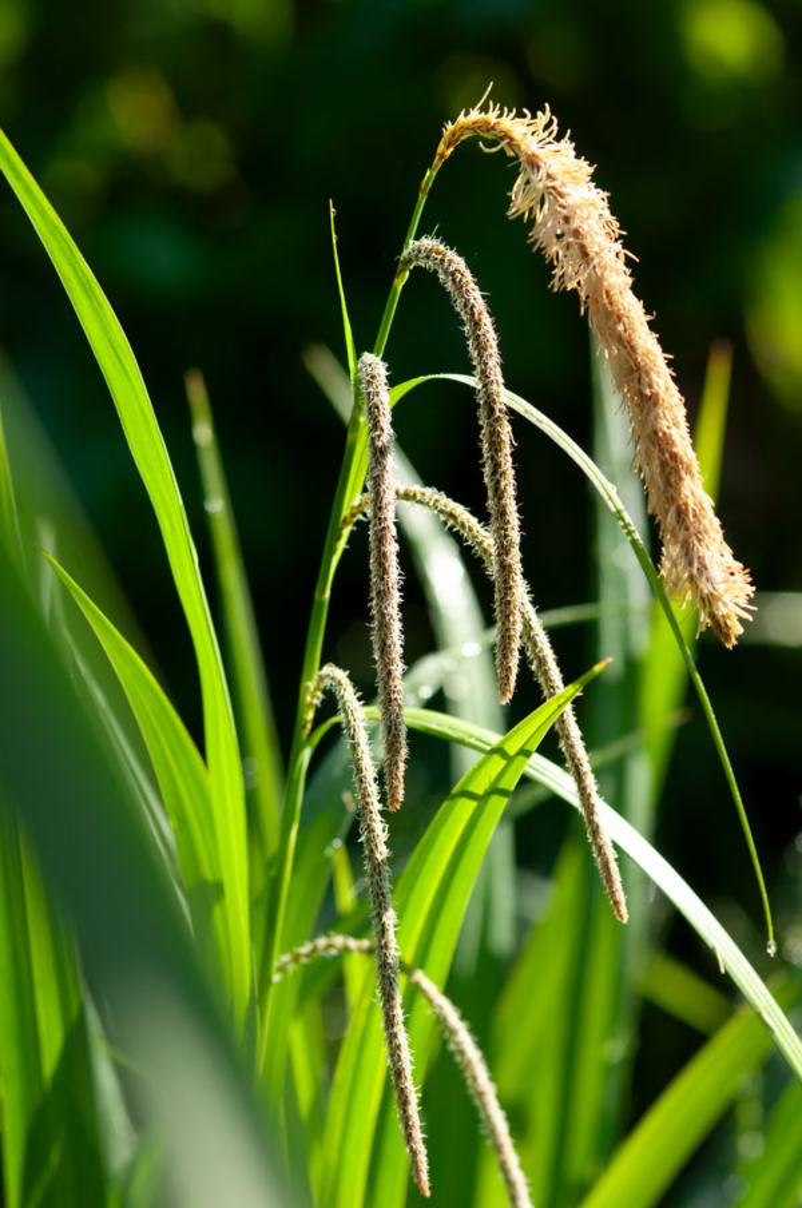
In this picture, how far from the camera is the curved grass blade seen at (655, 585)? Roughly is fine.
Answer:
26 centimetres
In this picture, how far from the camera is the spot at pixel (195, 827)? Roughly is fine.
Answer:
32 centimetres
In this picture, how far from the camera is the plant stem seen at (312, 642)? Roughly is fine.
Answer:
29 centimetres
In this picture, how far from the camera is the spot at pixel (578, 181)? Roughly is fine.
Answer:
26 centimetres
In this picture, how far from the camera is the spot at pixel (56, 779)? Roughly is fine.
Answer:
18 centimetres
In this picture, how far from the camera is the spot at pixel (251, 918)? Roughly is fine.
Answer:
31 centimetres
